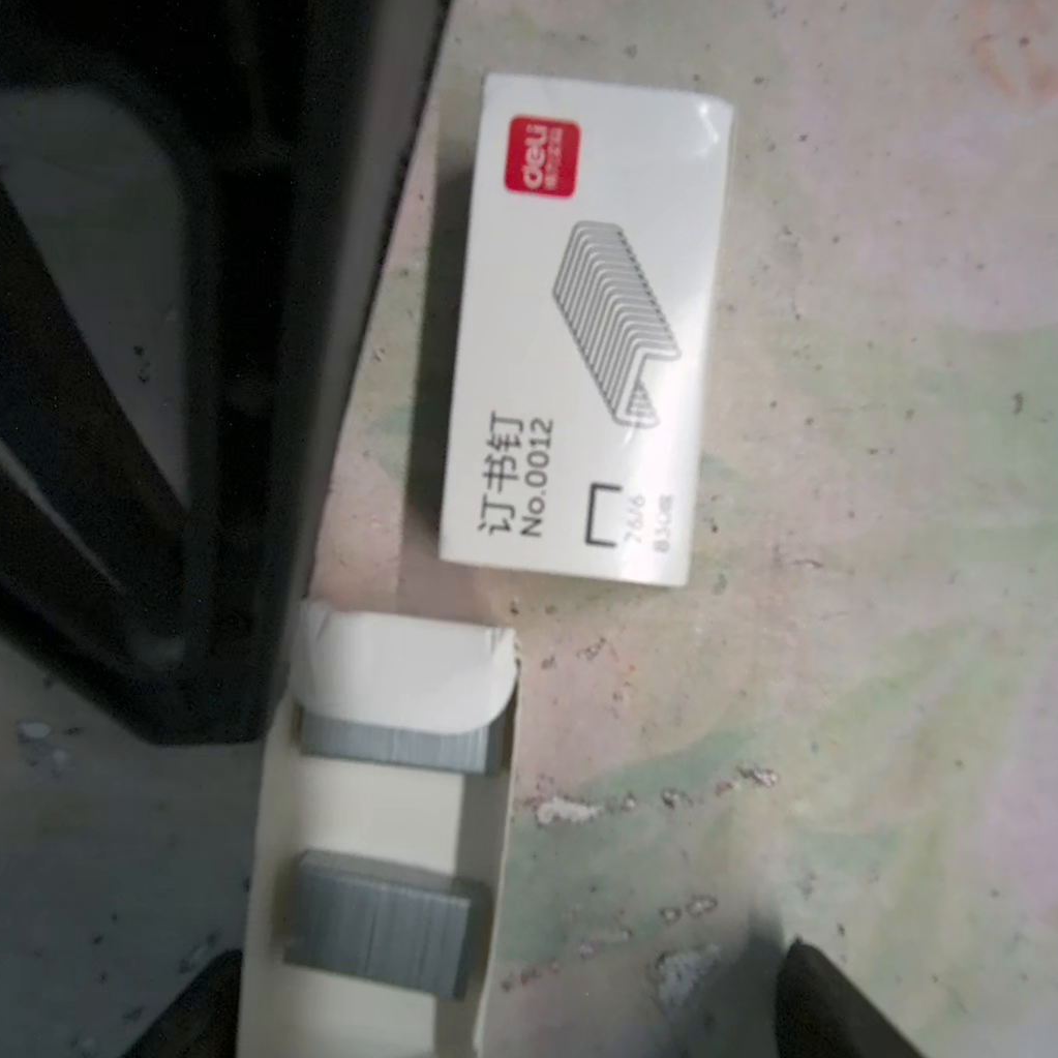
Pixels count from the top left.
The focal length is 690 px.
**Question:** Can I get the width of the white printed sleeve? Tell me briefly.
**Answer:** Approximately 1 in.

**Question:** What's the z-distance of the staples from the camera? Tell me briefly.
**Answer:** Roughly 3 in from the viewpoint.

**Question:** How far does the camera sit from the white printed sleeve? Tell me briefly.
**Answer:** 3 in.

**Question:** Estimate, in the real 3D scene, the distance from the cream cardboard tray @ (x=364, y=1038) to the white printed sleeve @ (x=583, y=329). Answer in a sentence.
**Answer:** My estimate is 3 in.

